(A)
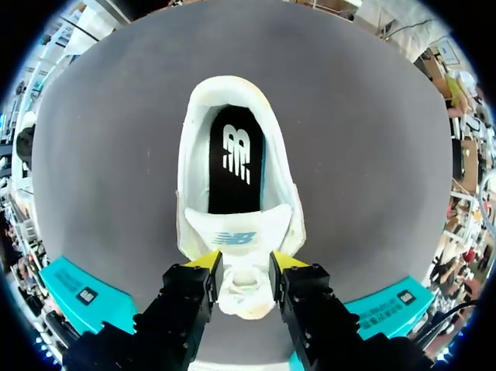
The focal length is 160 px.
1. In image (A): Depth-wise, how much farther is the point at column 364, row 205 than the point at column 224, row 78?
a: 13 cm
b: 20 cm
a
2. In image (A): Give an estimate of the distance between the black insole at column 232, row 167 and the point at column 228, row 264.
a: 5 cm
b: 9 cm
b
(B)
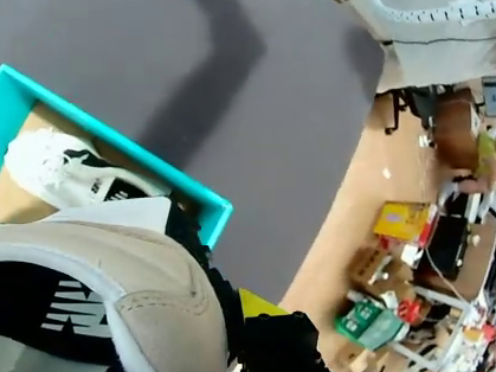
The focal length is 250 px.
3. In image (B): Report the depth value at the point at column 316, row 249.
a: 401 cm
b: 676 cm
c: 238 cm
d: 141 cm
d
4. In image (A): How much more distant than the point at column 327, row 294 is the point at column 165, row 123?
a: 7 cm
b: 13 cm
b
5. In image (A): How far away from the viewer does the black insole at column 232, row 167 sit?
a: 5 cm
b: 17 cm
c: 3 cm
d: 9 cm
b
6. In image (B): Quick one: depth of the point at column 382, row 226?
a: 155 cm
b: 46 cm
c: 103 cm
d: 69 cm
a
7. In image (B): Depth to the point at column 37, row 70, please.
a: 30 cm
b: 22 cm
a
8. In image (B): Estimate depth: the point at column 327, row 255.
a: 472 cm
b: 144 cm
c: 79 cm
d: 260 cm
b
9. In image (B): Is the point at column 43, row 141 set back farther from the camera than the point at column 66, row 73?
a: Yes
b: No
b
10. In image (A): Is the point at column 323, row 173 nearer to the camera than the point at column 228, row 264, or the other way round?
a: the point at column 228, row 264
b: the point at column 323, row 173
a
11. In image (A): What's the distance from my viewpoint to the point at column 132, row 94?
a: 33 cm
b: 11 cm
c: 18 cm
c
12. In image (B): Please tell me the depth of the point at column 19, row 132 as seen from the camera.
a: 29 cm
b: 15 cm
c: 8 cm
a
